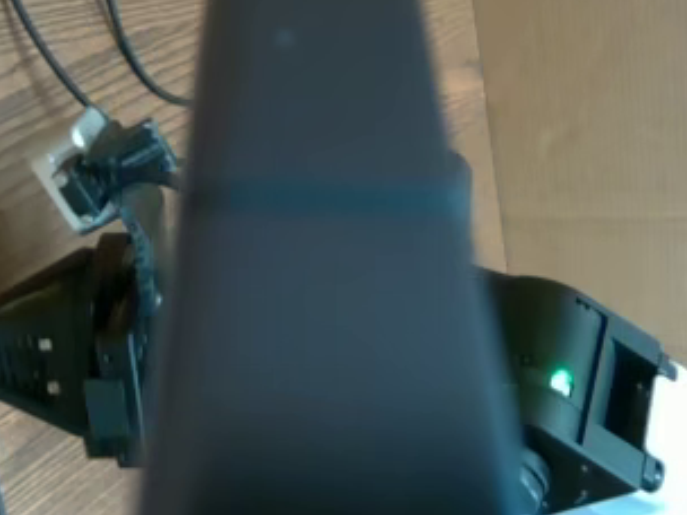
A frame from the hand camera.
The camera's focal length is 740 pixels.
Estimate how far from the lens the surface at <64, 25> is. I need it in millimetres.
384
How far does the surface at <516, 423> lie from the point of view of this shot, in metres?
0.271
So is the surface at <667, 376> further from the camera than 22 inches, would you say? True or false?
false
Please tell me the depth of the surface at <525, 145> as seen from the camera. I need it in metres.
0.988
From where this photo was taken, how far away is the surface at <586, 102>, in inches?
36.8
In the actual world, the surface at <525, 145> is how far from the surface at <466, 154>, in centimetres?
10.3
